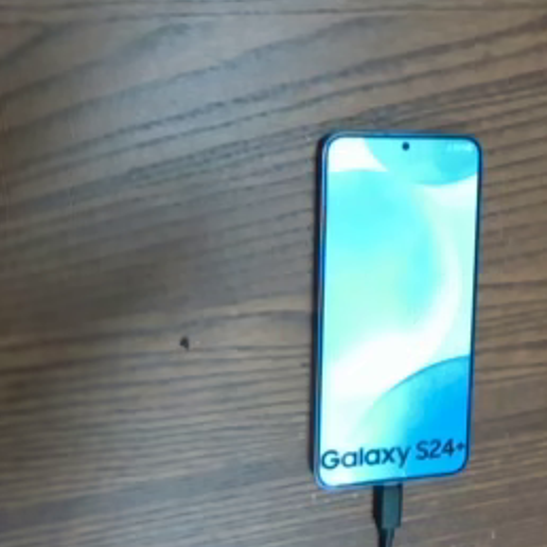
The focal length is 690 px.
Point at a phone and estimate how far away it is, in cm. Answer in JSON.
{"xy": [401, 181], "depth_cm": 30.2}
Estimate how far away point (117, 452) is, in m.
0.288
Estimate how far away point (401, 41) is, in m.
0.307
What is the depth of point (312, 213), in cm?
30.2
